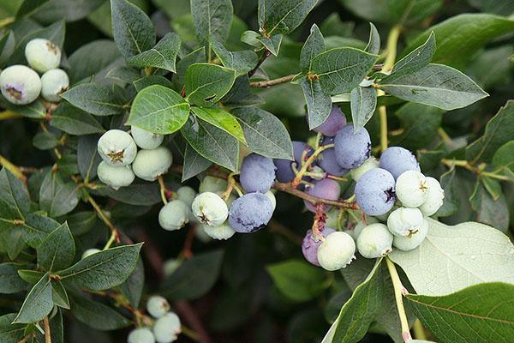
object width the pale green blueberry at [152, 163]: 0.5 inches
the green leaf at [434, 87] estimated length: 1.3 inches
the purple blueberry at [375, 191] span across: 0.6 inches
